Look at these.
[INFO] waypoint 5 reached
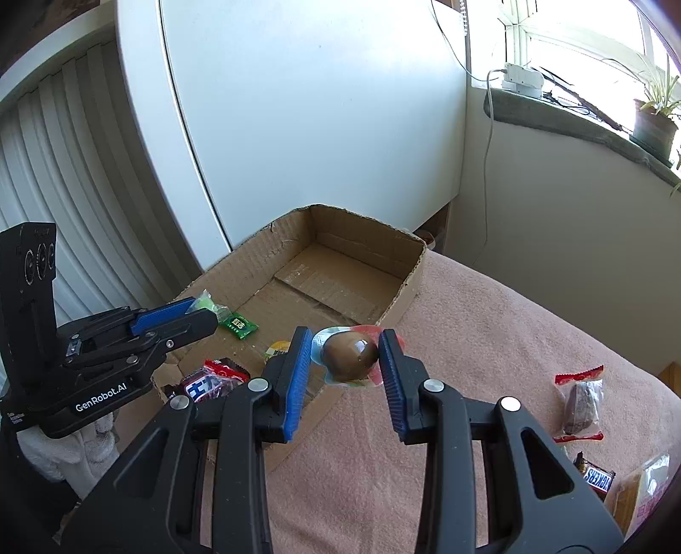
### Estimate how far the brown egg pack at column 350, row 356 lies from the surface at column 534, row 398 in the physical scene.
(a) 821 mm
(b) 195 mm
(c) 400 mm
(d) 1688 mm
(b) 195 mm

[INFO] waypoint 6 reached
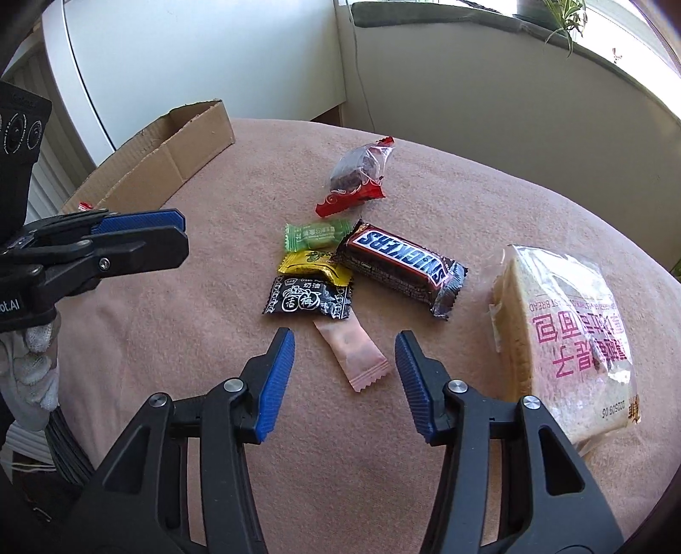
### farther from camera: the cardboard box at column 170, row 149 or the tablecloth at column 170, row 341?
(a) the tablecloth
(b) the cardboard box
(b) the cardboard box

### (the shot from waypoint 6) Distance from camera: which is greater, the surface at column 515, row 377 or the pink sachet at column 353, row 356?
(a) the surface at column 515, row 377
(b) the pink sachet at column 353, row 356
(b) the pink sachet at column 353, row 356

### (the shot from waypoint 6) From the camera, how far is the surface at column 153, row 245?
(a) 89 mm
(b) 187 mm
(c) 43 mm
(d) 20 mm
(a) 89 mm

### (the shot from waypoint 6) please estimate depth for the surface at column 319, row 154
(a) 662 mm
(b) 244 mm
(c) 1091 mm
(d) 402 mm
(b) 244 mm

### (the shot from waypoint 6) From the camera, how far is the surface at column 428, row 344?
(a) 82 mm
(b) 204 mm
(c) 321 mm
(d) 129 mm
(d) 129 mm

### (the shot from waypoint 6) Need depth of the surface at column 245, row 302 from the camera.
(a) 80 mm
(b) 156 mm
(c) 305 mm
(b) 156 mm

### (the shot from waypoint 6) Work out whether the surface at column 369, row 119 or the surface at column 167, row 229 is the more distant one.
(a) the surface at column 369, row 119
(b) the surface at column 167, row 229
(a) the surface at column 369, row 119

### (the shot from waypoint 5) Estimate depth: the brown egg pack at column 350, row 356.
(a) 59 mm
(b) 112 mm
(b) 112 mm

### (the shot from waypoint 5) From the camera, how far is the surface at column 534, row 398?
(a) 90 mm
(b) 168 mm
(b) 168 mm

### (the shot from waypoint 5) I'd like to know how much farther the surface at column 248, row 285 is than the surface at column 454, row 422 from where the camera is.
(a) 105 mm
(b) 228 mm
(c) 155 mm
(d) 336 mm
(b) 228 mm

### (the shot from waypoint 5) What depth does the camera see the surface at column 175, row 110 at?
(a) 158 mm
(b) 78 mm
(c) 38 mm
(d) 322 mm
(a) 158 mm

